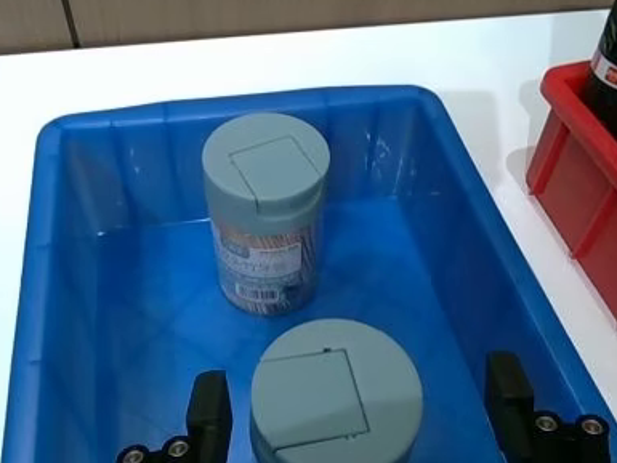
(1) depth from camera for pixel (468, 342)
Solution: 11.0 in
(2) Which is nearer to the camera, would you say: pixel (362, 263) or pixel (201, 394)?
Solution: pixel (201, 394)
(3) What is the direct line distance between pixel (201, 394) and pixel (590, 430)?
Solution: 4.1 in
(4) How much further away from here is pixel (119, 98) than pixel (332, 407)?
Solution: 8.3 in
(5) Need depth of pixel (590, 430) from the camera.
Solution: 6.3 in
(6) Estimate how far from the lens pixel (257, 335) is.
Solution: 11.5 in
